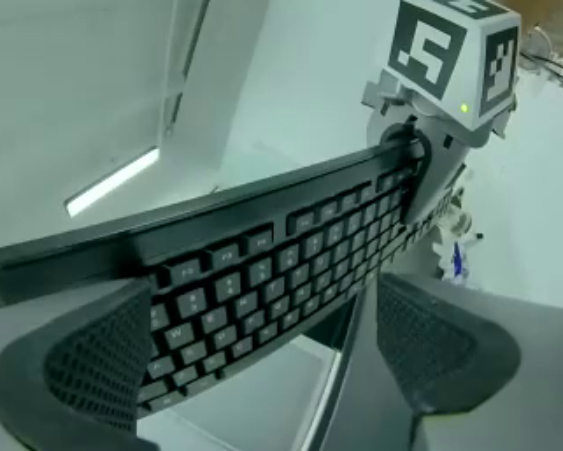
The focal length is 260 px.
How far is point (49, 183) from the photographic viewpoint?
2.35m

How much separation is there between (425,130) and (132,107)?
137.51 inches

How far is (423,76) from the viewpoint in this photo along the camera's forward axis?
0.14 metres

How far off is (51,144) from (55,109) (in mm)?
403

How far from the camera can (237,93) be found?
10.312ft

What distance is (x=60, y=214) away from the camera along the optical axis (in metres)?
2.69

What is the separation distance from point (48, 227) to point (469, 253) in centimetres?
382.2

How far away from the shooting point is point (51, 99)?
69.26 inches

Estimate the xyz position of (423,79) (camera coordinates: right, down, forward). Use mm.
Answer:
(96, -90, 145)

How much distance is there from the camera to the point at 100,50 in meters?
1.85

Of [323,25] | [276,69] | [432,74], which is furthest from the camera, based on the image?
[276,69]

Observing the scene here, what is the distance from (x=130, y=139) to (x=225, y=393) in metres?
3.19

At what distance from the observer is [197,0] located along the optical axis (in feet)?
7.83

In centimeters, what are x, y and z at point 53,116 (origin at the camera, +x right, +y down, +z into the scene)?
(-220.9, -91.6, 189.6)

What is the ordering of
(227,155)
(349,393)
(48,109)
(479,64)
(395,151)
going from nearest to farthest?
(479,64) < (395,151) < (349,393) < (48,109) < (227,155)

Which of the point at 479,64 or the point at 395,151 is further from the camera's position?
the point at 395,151

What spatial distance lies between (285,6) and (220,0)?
918mm

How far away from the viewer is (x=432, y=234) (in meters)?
0.88

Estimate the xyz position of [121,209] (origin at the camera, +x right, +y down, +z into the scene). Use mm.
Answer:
(-2059, -123, 3144)

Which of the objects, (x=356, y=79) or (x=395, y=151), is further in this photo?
(x=356, y=79)

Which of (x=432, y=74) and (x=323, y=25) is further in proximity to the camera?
(x=323, y=25)

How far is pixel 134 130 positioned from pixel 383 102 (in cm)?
367.5

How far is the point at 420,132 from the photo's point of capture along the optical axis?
201 mm
